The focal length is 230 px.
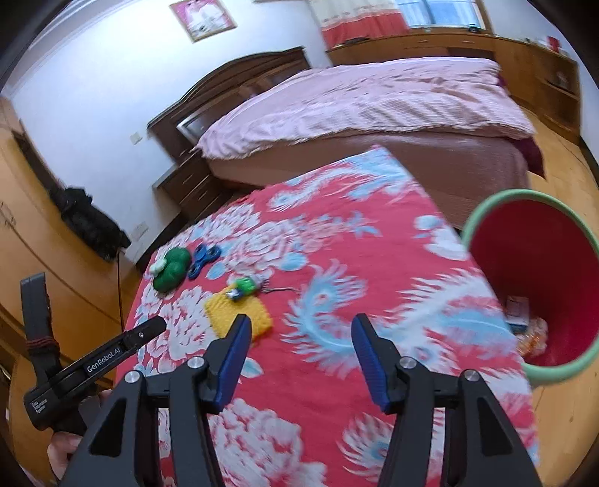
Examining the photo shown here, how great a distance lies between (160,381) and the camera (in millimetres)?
65

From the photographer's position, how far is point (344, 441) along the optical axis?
0.424 feet

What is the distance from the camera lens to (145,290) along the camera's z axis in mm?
402

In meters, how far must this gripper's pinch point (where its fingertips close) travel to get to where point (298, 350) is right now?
0.08

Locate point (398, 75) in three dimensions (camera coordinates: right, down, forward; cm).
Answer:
(55.7, -104.7, 89.3)

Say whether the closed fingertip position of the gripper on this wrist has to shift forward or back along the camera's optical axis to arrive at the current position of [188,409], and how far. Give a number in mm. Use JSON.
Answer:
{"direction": "back", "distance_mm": 78}

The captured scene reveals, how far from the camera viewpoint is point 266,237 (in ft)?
1.05

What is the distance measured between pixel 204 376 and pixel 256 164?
1264 millimetres

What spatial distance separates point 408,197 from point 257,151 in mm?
1007

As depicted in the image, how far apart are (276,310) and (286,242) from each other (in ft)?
0.31

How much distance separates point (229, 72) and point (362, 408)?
256.4cm

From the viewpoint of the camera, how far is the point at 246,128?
1207 millimetres

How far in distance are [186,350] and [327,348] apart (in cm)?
18.6

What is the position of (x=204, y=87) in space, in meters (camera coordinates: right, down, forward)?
(-0.891, -1.601, 1.543)

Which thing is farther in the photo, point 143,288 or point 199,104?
point 199,104

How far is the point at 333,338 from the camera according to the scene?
19.0 centimetres

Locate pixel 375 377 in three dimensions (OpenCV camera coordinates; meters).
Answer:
(0.029, 0.044, 0.076)

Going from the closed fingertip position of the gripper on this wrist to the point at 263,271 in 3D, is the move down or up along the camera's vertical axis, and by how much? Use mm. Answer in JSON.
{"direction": "up", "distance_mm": 22}

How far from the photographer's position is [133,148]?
4.544 feet

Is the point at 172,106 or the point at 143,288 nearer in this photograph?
the point at 143,288

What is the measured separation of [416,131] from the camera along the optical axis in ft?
1.73

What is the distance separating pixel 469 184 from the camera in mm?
493

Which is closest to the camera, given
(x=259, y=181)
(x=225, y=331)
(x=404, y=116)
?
(x=225, y=331)

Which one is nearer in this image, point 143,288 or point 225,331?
point 225,331

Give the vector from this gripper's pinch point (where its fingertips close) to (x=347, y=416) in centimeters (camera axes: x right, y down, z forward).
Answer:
(3.4, 8.1, 1.3)

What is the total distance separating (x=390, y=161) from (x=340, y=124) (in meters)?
0.52

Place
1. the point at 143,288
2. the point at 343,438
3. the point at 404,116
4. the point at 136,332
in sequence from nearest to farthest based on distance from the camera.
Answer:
the point at 343,438
the point at 136,332
the point at 143,288
the point at 404,116
